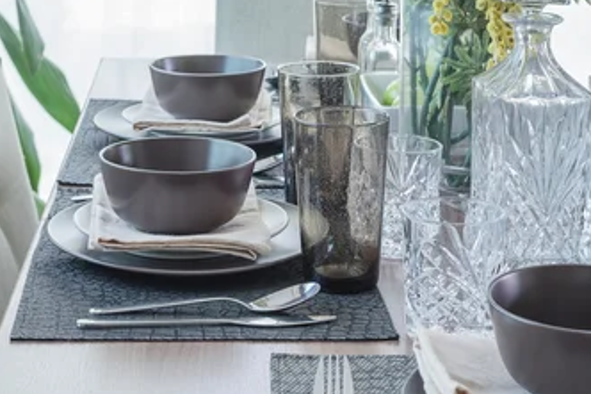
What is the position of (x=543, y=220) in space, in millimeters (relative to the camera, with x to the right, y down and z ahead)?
(225, 21, 1280)

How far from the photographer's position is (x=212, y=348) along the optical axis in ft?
3.80

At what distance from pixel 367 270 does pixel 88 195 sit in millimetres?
411

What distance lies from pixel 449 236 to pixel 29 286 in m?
0.40

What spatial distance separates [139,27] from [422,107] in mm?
2433

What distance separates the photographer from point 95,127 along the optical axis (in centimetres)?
193

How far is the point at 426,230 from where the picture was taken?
3.73 ft

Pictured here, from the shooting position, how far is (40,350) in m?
1.14

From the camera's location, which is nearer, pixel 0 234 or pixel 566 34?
pixel 0 234

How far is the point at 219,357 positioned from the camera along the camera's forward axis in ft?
3.74

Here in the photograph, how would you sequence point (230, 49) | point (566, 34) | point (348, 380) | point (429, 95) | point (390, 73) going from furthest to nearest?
point (566, 34), point (230, 49), point (390, 73), point (429, 95), point (348, 380)

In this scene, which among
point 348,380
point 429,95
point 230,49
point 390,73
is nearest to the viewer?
point 348,380

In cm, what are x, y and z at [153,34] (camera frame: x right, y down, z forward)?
(-39, -44, 385)

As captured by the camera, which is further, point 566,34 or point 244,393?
point 566,34

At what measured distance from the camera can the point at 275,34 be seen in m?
2.80

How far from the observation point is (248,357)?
114 centimetres

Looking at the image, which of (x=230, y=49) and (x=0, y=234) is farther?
(x=230, y=49)

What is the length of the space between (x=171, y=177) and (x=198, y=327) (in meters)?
0.18

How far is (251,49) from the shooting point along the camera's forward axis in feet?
9.11

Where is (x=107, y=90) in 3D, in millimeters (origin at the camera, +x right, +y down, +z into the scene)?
(-290, -165, 2164)

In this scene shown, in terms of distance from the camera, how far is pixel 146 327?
119 cm

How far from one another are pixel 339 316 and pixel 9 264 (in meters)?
0.78

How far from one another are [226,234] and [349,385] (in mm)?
336
